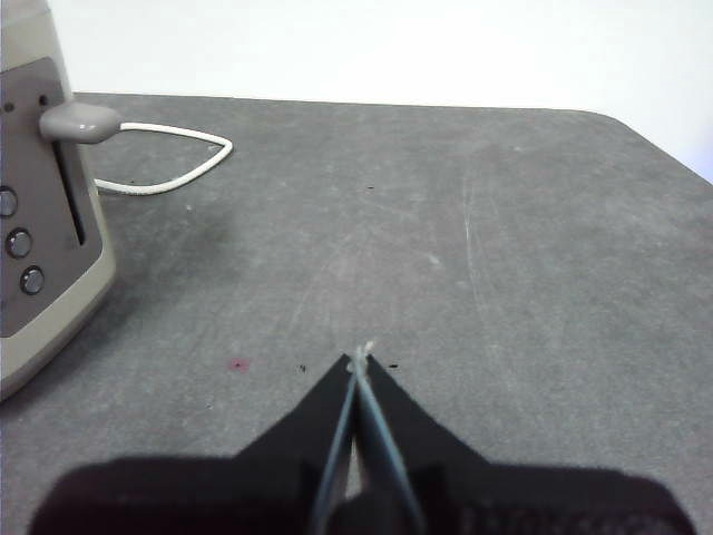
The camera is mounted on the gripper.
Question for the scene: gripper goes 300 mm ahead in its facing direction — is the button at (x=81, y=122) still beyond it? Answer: No.
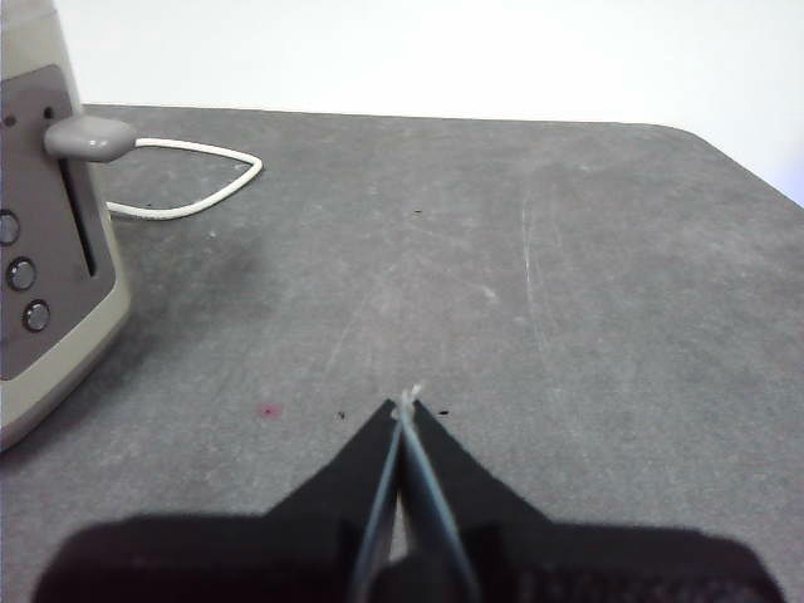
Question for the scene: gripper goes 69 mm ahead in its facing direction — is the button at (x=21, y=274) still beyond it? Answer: Yes.
